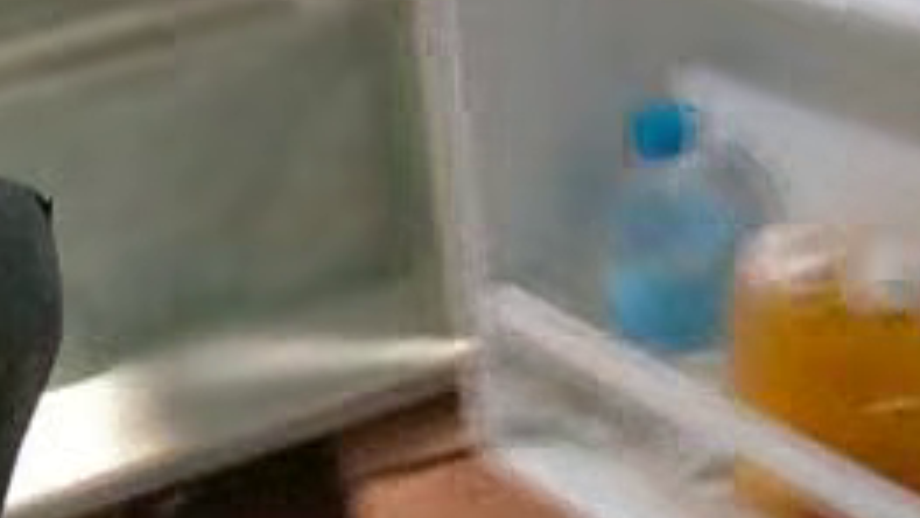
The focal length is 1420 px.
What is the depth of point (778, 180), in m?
0.65
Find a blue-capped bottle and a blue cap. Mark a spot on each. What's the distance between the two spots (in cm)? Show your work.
Blue-capped bottle: at (683, 211), depth ~ 64.7 cm
Blue cap: at (666, 131), depth ~ 63.4 cm
Difference in the image plane ~ 3.8 cm
Depth difference = 64.7 - 63.4 = 1.3 cm
Straight-line distance = sqrt(difference in the image plane**2 + depth difference**2) = sqrt(3.8**2 + 1.3**2) = 4.0 cm
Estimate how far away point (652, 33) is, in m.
0.66
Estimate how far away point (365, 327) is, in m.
0.96
